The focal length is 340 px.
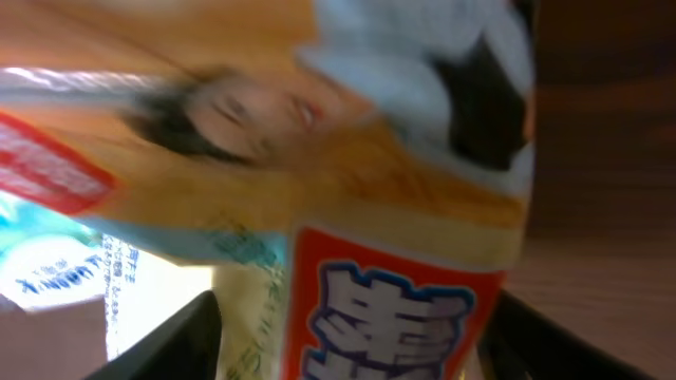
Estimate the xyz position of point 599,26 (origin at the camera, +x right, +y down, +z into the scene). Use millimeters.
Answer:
(67, -41, 87)

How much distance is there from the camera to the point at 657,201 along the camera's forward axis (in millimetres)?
99

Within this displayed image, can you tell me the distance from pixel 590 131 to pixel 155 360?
120 millimetres

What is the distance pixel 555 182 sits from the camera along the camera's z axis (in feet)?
0.331

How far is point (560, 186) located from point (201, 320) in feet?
0.349

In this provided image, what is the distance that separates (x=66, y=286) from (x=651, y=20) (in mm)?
176

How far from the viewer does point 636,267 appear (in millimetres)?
106

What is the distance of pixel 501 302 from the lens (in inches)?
3.08

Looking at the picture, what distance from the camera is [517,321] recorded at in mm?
71

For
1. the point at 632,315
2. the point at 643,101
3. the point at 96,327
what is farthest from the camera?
the point at 96,327

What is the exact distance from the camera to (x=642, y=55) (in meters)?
0.087

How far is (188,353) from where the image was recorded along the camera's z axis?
3.00 inches

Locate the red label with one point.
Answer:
[391,318]

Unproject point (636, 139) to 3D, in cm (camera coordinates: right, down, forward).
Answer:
(8.4, -1.4, 9.4)

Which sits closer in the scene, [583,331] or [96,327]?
[583,331]

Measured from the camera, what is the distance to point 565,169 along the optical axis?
0.099 meters

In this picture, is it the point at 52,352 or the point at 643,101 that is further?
the point at 52,352

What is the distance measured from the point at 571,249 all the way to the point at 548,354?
6.0cm
